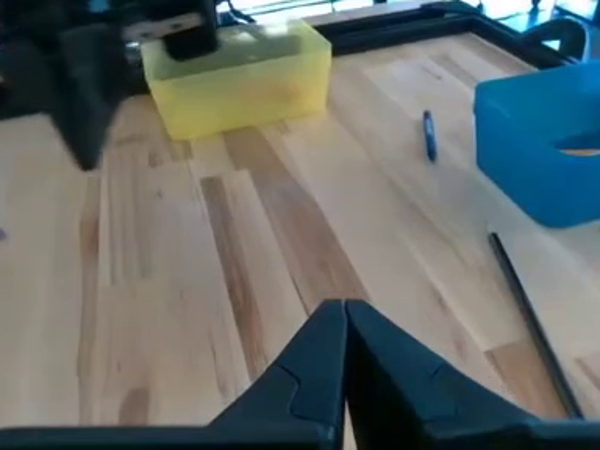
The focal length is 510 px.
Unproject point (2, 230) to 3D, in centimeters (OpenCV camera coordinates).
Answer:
(-24.7, 0.5, 41.7)

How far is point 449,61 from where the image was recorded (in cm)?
62.2

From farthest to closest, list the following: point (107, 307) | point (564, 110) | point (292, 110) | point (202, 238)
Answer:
point (292, 110) → point (564, 110) → point (202, 238) → point (107, 307)

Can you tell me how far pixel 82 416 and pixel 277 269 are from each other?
0.151 m

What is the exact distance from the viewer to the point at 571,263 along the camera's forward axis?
0.338 metres

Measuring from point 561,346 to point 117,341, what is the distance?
266mm

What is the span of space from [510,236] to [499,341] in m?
0.099

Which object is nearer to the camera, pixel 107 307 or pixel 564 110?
pixel 107 307

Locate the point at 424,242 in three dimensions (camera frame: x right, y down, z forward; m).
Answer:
(0.090, 0.013, 0.367)

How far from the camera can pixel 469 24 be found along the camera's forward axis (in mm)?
694

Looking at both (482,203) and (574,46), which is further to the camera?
(574,46)

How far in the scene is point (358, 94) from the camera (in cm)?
56.7

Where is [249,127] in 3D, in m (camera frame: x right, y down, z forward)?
(-0.052, -0.101, 0.525)

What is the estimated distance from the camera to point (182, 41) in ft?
1.044

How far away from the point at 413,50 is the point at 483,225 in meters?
0.363

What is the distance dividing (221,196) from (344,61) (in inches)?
11.98

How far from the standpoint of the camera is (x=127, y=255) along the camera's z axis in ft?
1.248

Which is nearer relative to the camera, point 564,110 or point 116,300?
point 116,300

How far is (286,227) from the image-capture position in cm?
39.1

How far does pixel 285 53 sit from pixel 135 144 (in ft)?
0.669

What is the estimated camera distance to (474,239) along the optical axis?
36.4 cm

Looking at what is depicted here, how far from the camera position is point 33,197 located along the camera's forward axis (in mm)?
452

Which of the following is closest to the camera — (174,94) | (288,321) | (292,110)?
(288,321)
